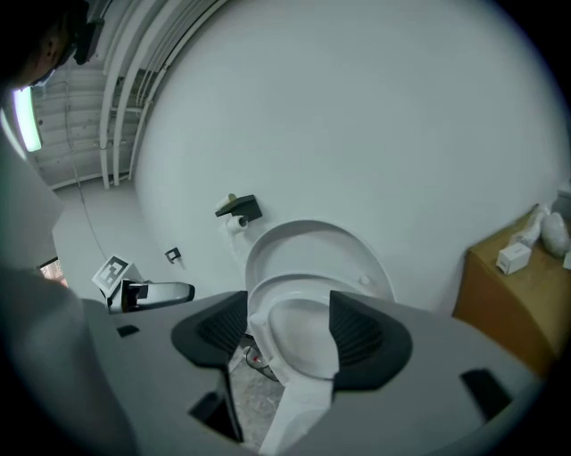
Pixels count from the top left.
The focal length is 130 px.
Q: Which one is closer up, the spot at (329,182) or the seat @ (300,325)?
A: seat @ (300,325)
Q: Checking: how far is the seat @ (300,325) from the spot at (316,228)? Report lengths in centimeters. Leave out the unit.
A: 27.8
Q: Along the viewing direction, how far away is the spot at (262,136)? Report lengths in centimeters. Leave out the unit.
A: 45.0
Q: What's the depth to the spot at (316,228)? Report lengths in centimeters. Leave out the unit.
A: 27.8
